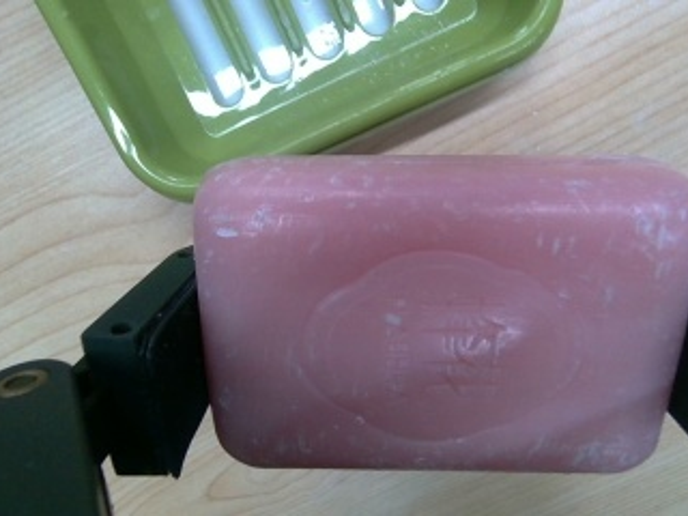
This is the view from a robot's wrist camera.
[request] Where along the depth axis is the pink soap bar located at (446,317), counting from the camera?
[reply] 6.6 cm.
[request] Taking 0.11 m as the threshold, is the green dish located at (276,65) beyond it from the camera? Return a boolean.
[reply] True
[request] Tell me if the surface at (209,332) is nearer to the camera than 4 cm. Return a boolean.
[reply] False
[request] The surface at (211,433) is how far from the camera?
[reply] 19.1 cm.
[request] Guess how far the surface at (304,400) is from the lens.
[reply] 7.3 cm.
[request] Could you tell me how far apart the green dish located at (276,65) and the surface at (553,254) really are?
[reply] 11.7 cm.
